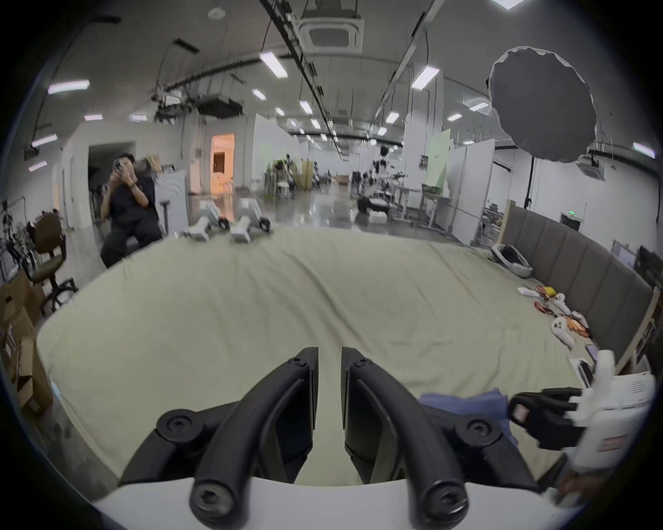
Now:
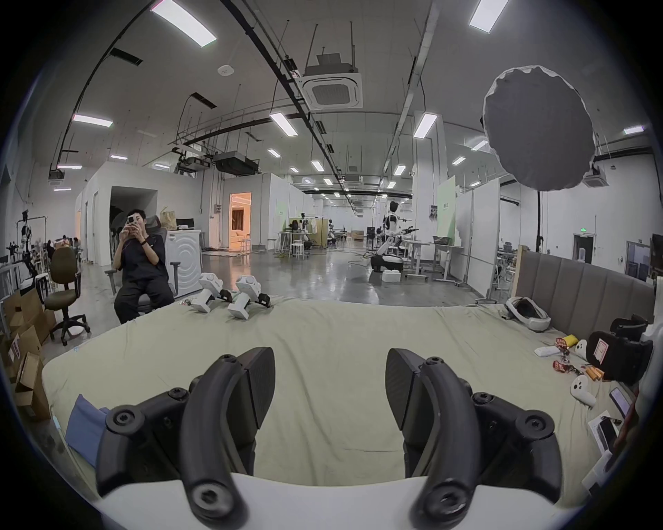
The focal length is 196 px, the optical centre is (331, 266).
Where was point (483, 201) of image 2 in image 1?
[476, 159]
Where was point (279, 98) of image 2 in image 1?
[271, 38]
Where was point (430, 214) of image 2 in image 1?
[420, 164]
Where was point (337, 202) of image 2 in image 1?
[323, 145]
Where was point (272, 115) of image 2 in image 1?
[262, 55]
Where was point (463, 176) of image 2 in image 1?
[458, 133]
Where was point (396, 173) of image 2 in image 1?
[388, 120]
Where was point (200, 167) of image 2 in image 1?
[180, 113]
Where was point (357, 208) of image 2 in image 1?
[343, 152]
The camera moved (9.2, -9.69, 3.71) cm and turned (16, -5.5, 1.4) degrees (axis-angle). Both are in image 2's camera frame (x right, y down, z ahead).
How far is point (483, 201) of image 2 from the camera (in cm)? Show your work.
In image 1: (476, 159)
Lens distortion: too large to triangulate
Depth ≈ 238.3 cm
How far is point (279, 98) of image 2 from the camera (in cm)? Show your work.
In image 1: (271, 38)
Lens distortion: too large to triangulate
Depth ≈ 369.7 cm
